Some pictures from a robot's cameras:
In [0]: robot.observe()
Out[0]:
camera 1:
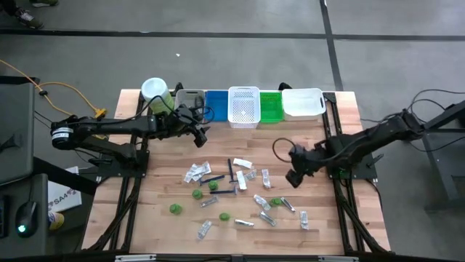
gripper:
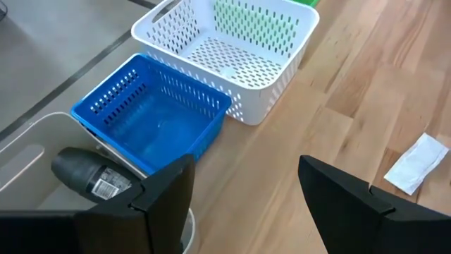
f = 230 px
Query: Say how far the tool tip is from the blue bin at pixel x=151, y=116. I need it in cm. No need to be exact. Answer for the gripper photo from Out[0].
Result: 23
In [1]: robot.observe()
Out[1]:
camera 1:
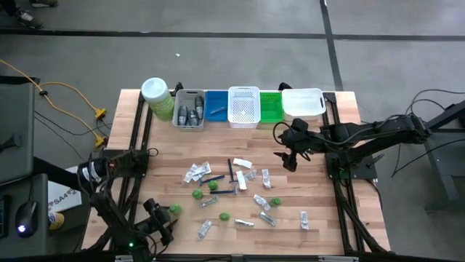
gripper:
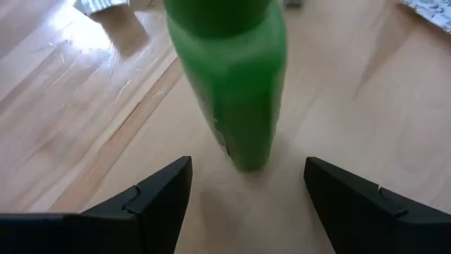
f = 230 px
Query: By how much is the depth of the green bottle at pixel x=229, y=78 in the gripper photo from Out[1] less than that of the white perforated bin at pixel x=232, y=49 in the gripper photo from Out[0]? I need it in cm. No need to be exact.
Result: 31
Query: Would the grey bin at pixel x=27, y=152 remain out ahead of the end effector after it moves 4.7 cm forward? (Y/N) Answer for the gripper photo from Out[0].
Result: Y.
